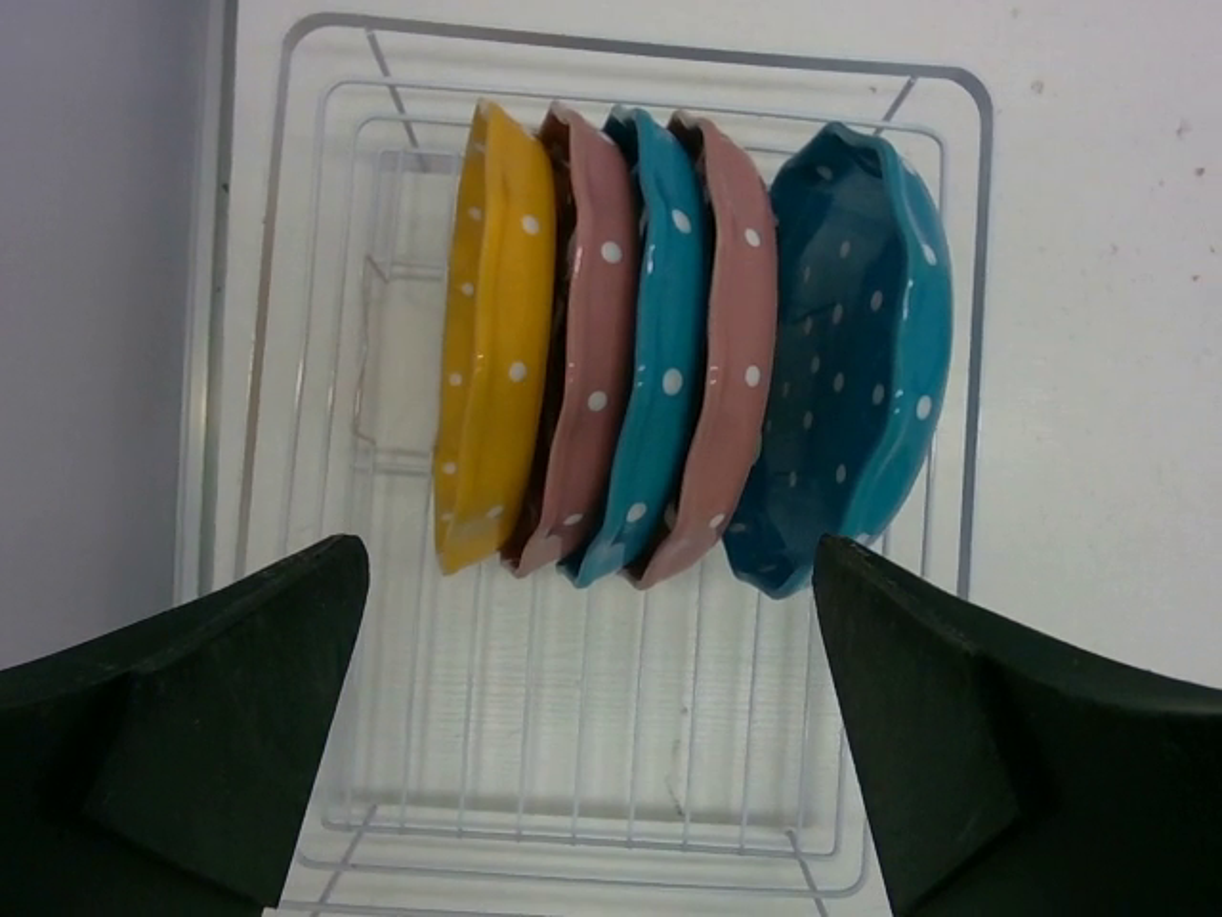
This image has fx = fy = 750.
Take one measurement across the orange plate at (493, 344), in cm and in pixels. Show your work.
Actual span ≈ 15.5 cm
Opposite edges: (478, 561), (514, 121)
Apparent span = √((514 − 478)² + (561 − 121)²) = 441 px
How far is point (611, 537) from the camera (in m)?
0.25
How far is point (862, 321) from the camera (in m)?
0.27
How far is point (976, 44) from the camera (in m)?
0.43
